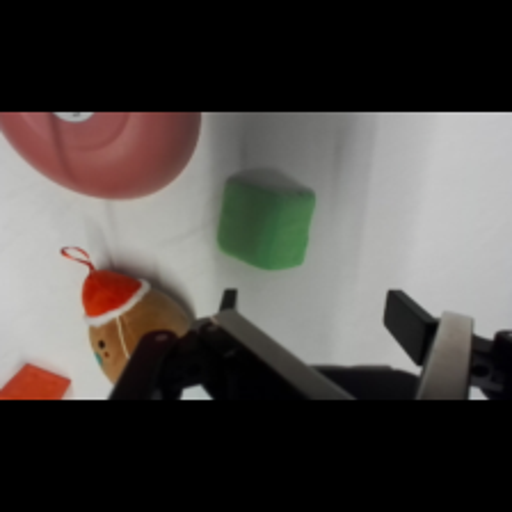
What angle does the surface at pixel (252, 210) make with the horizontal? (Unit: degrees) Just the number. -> 30
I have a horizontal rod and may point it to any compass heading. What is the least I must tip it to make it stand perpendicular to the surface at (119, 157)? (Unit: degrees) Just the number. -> 61
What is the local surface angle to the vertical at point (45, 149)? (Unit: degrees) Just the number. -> 66
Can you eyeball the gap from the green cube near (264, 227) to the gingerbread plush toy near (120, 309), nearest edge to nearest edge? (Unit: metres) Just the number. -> 0.071
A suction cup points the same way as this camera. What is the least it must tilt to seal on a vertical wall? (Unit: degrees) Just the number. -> 72
